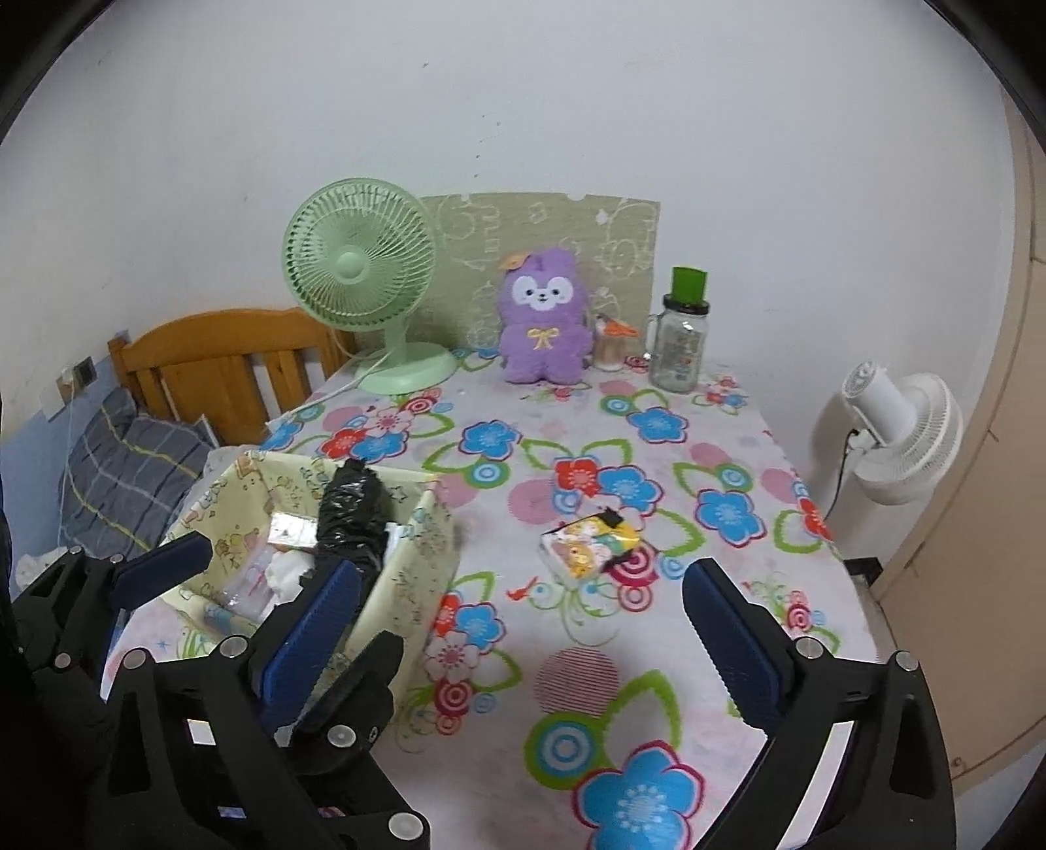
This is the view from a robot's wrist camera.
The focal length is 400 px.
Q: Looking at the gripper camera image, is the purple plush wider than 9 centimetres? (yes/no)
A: yes
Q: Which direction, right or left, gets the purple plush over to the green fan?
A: left
